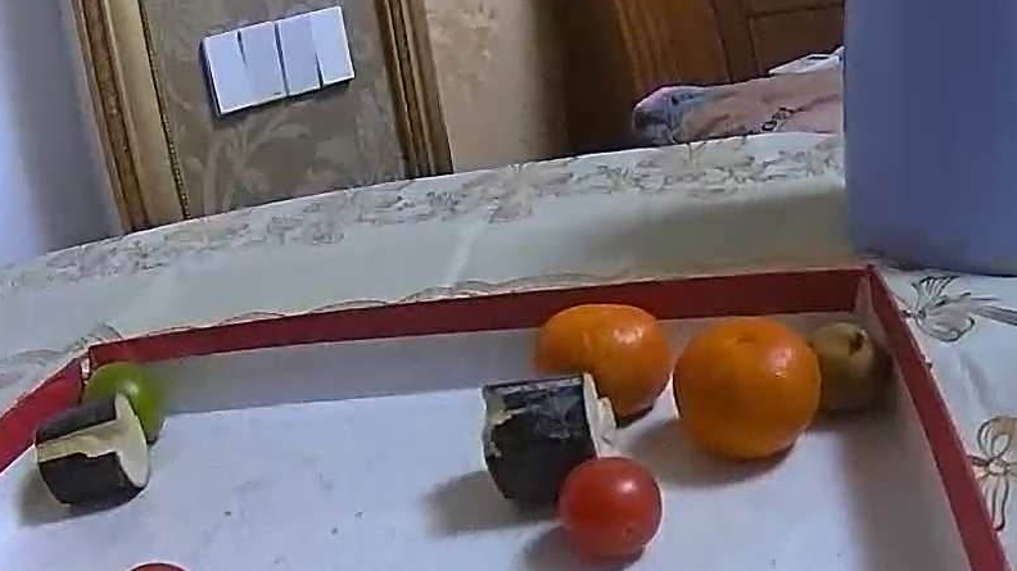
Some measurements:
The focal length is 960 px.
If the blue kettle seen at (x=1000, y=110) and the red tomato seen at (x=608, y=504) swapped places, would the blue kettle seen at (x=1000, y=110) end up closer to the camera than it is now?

Yes.

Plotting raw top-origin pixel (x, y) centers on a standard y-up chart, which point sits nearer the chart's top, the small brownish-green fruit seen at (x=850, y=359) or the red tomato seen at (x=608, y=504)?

The red tomato.

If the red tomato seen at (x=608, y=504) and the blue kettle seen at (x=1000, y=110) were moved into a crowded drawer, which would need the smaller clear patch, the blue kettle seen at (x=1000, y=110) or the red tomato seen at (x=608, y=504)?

The red tomato.

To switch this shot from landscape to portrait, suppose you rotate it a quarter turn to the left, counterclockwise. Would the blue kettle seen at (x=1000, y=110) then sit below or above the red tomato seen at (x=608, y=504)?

Above.

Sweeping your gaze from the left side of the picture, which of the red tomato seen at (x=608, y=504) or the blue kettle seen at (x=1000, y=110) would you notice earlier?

The red tomato.

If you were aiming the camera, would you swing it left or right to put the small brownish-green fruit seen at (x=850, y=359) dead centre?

Right.

